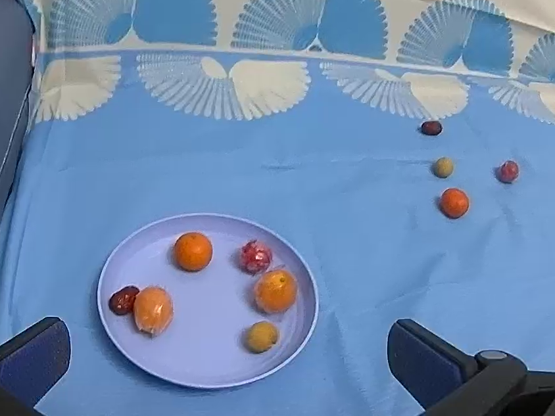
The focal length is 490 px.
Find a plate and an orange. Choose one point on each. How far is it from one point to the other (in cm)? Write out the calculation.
Plate: pixel (200, 351), depth ≈ 41.0 cm
Orange: pixel (277, 288), depth ≈ 43.2 cm
Offset in the image plane ≈ 8.5 cm
Depth offset = 43.2 - 41.0 = 2.2 cm
Straight-line distance = sqrt(offset in the image plane^2 + depth offset^2) = sqrt(8.5^2 + 2.2^2) = 8.8 cm
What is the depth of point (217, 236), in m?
0.51
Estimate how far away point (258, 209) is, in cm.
55.8
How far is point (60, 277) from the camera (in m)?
0.46
